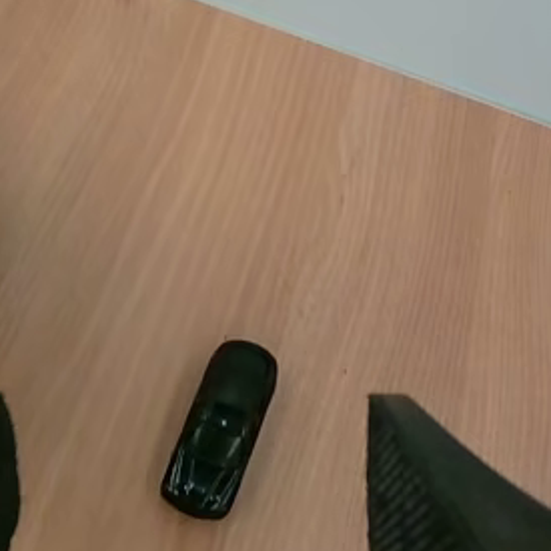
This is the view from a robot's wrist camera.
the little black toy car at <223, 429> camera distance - 28.8 centimeters.
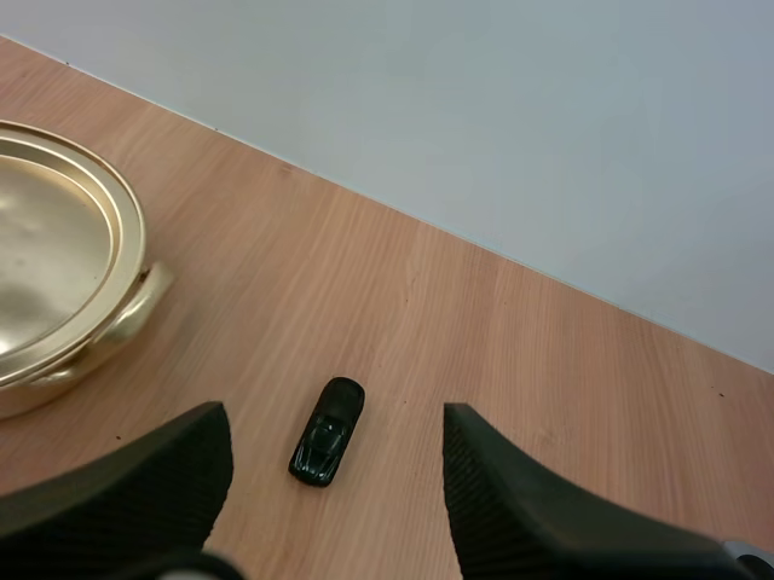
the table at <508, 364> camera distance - 37.6 centimeters.
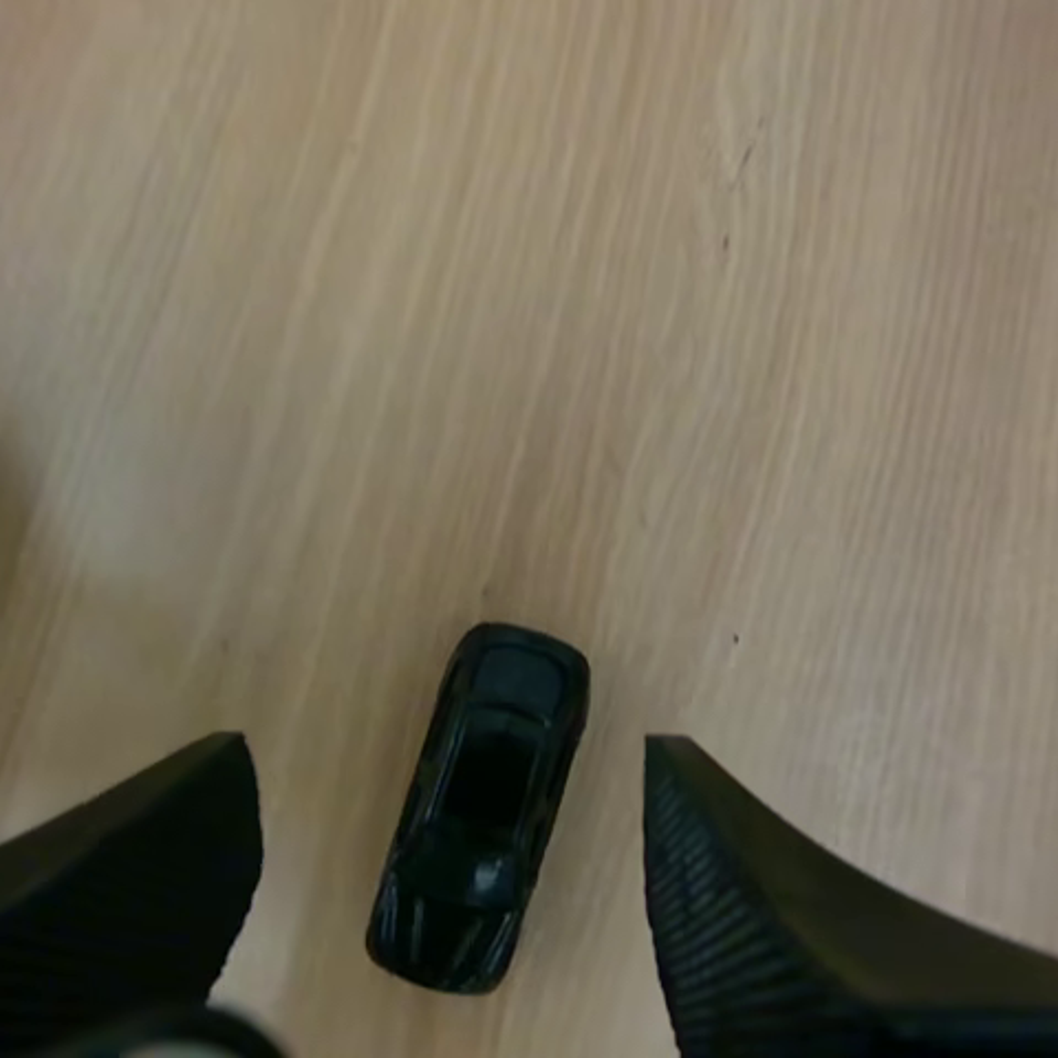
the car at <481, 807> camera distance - 15.3 centimeters.
